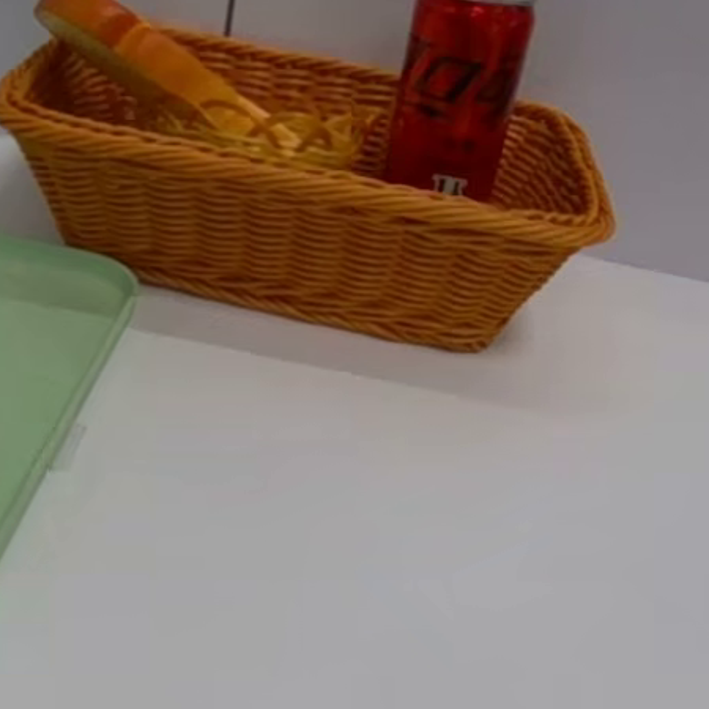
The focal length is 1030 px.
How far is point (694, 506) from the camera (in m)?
0.436
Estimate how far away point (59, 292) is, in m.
0.495
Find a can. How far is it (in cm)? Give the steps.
Position in the image: (459, 82)
Edge pixels: (401, 73), (514, 98)
Span in pixels = sqrt((514 - 401)^2 + (98 - 73)^2) = 116 px
Actual span: about 5.4 cm
Distance = focal length * actual span / span in pixels = 1030 * 5.4 / 116 = 47.9 cm
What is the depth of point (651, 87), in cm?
58.5
